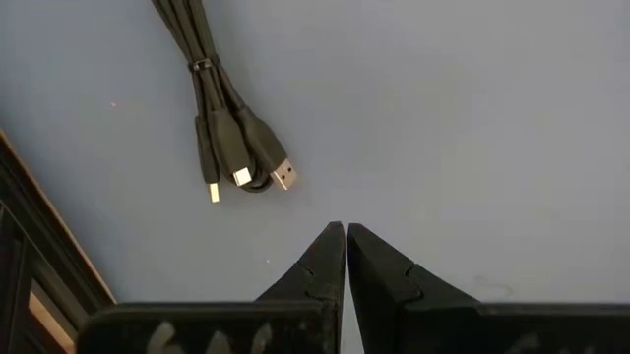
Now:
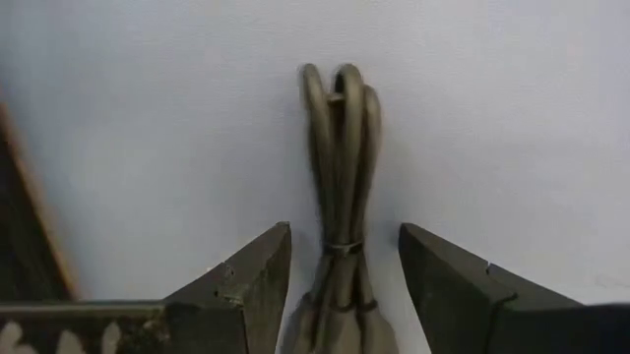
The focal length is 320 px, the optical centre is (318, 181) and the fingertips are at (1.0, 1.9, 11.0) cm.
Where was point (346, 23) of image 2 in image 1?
out of view
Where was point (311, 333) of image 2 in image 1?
[207, 135]
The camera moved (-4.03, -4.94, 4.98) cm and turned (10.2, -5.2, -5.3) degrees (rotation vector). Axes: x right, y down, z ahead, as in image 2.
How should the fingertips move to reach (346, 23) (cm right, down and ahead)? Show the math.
Match in image 1: out of view, so can't triangulate
Depth by eye ≈ 9.7 cm
Right of the camera = (x - centre x) * depth / focal length = (346 - 318) * 9.7 / 320 = 0.8 cm
Down from the camera = (y - centre y) * depth / focal length = (23 - 181) * 9.7 / 320 = -4.8 cm
Offset = (right, down, depth) - fingertips = (0.8, -4.8, 9.7) - (1.0, 1.9, 11.0) = (-0.2, -6.7, -1.3) cm
Is that point where the fingertips would close? no
